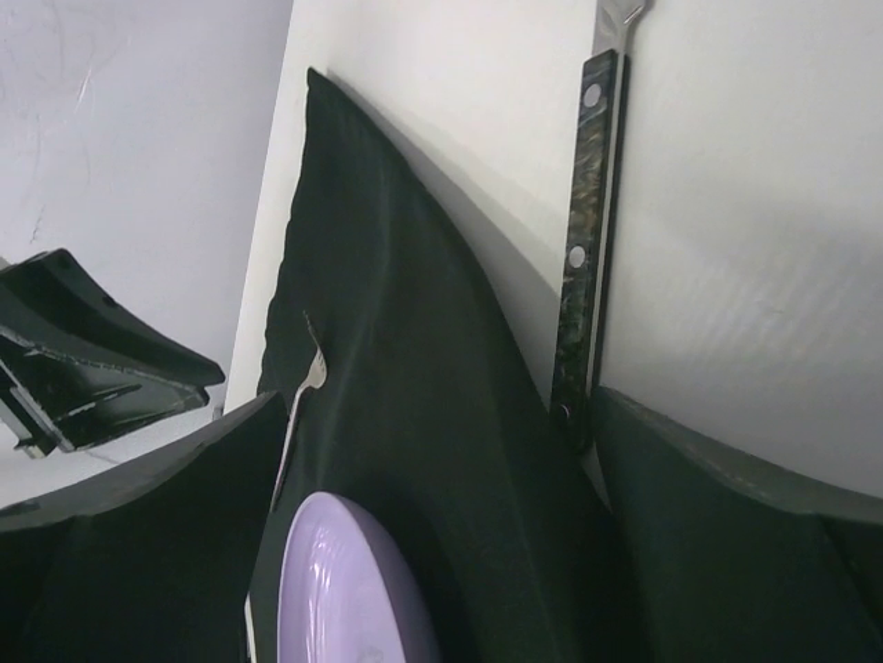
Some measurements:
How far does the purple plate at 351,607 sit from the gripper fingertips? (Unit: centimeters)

19.5 centimeters

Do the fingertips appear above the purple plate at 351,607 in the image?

yes

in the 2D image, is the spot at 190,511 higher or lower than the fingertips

lower

